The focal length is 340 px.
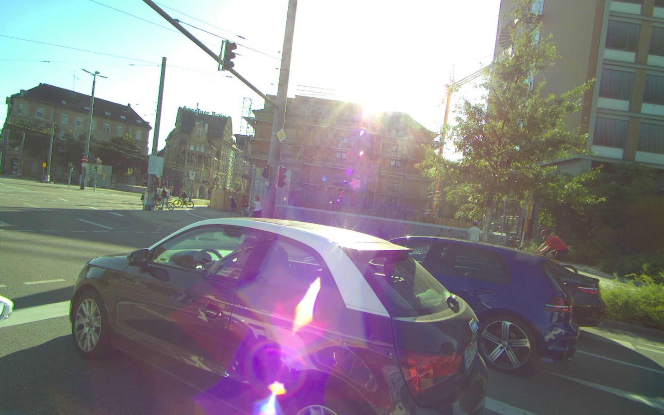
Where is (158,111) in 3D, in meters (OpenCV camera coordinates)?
(-12.24, -7.08, 23.86)

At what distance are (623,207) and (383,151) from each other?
71.4 ft

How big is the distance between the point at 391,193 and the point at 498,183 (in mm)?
28915

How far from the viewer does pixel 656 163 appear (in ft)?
86.6

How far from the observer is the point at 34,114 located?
70.1 meters

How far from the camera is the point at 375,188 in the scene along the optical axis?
125 feet

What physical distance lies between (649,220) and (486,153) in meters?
23.7

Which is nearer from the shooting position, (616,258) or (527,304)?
(527,304)

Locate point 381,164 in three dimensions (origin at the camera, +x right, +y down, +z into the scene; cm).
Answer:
(541, -560, 3808)

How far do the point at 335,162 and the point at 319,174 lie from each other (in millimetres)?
2264

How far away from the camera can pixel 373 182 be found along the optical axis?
125ft

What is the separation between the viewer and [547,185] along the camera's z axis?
8.51 meters

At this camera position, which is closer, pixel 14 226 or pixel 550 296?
pixel 550 296

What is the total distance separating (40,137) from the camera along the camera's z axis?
62310 millimetres

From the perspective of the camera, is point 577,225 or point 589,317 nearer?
point 589,317

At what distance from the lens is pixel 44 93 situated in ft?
238

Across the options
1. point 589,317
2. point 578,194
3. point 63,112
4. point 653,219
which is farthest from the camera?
point 63,112

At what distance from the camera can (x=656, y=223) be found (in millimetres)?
23534

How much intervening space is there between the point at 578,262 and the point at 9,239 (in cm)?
2774

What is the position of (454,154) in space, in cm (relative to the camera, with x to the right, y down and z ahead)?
(347, -171, 974)

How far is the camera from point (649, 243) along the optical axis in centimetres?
2377

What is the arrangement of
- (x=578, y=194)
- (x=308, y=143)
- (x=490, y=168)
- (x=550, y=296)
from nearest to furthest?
1. (x=550, y=296)
2. (x=578, y=194)
3. (x=490, y=168)
4. (x=308, y=143)

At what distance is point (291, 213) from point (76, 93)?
84348 mm
